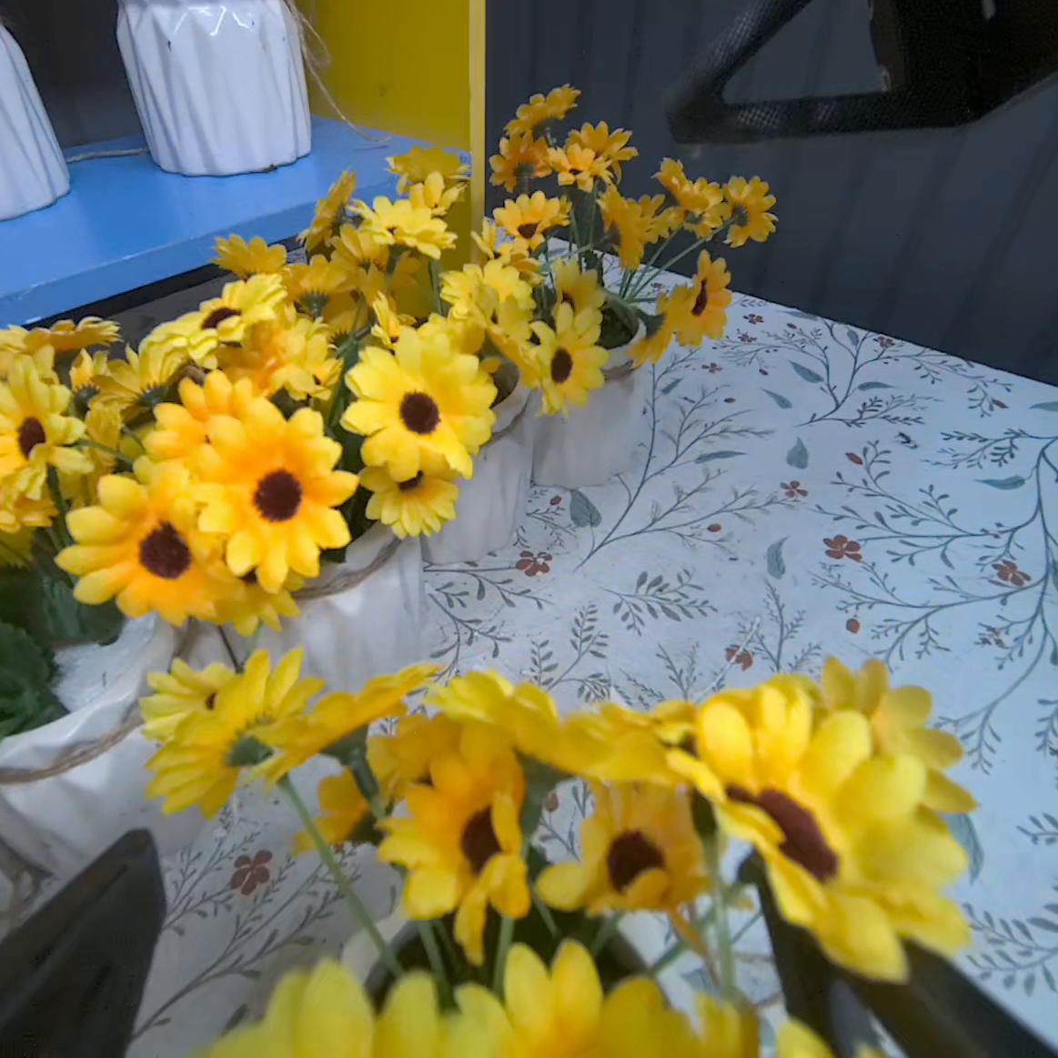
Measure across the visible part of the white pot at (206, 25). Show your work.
Actual span ~ 8.8 cm
Opposite edges: (129, 80), (301, 47)
Span in pixels = sqrt((301 - 129)**2 + (80 - 47)**2) = 175 px
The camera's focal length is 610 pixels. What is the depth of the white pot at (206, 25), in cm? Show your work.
Distance = focal length * actual span / span in pixels = 610 * 8.8 / 175 = 30.7 cm
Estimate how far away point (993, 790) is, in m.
0.232
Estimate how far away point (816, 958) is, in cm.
7.7
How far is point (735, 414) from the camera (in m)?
0.408
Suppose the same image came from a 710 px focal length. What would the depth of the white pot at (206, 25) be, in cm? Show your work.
Distance = focal length * actual span / span in pixels = 710 * 8.8 / 175 = 35.7 cm
